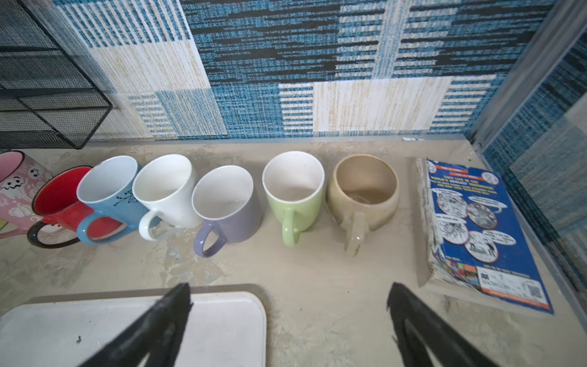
Along the direction of approach, how far does the beige mug at [364, 187] lie ahead of the tips (inches)?
9.6 inches
Is the gap between the fingertips and the blue book at [476, 228] smaller than 8.9 inches? Reply YES or NO.
NO
How far is the beige mug at [364, 187] laterally from where the fingertips are (inches)?
right by 5.0 inches
